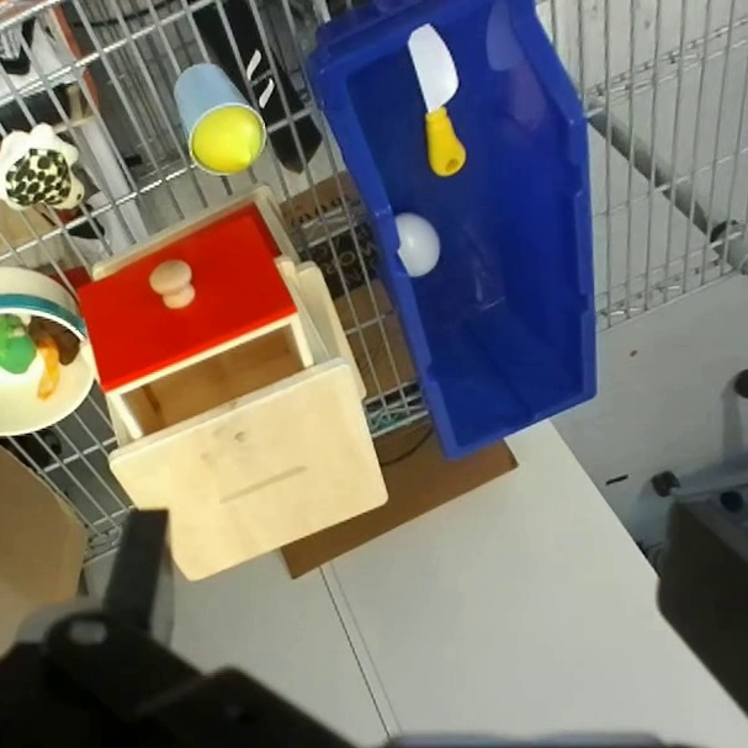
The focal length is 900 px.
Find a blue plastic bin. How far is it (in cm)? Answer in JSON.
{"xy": [497, 309], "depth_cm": 78.0}
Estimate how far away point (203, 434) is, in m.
0.511
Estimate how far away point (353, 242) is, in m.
0.733
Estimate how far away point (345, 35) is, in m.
0.540
